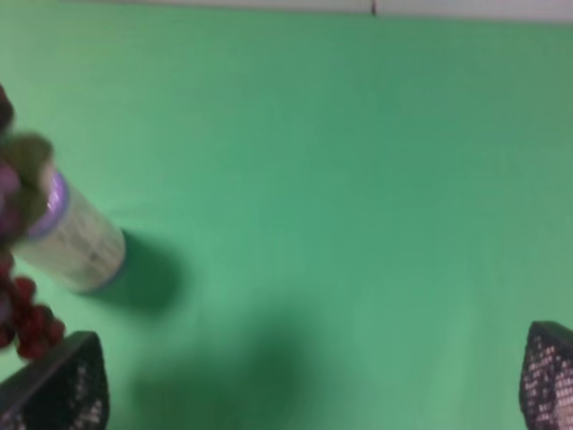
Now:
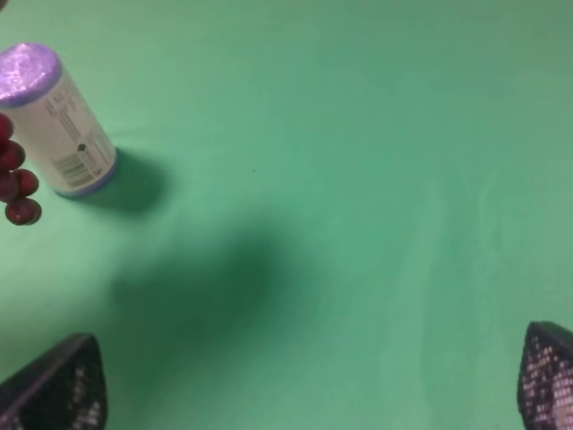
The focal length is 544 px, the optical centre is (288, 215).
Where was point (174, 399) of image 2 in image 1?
out of view
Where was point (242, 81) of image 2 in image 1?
[246, 144]
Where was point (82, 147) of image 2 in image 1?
[93, 256]
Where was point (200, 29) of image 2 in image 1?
[192, 71]
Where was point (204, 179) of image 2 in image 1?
[220, 270]
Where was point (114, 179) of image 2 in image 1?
[124, 270]
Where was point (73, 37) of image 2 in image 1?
[50, 80]
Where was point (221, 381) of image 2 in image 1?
out of view
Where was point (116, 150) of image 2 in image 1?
[122, 232]
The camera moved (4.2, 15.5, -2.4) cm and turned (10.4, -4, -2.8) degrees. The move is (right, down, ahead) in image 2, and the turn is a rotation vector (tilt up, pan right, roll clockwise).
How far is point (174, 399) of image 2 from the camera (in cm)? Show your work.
Match in image 1: out of view, so can't triangulate
Depth ≈ 35.4 cm
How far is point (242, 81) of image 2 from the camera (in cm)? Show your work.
Match in image 1: (246, 144)
Lens distortion: small
With the camera's turn undone = (246, 144) rotated by (-10.4, 4, 2.8) degrees = (285, 242)
Shift in y = 242 - 81 = 161 px
Pixels from centre = 242 - 215 = 27 px
Depth = (focal length * move down - pixels from centre * move ahead) / shift = (544 * 15.5 - 27 * (-2.4)) / 161 = (8432 - (-64.8)) / 161 = 8496.8 / 161 = 52.8 cm
